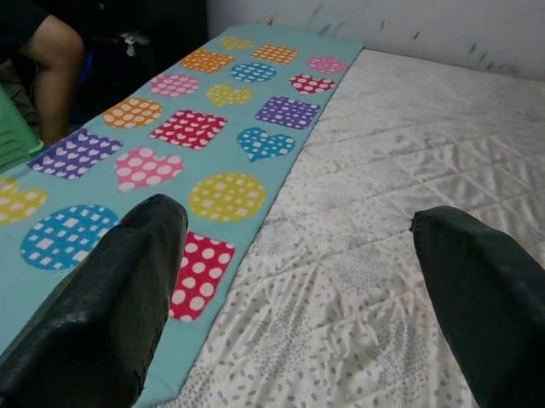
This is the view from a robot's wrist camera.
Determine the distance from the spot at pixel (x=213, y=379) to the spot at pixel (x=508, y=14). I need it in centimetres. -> 126.5 cm
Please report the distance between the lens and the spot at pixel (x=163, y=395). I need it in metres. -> 0.368 m
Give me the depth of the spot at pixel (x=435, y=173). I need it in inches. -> 27.2 in
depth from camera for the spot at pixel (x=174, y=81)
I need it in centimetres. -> 92.0 cm
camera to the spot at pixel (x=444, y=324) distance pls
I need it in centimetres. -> 8.7 cm
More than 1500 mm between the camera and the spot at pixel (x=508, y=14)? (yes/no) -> no
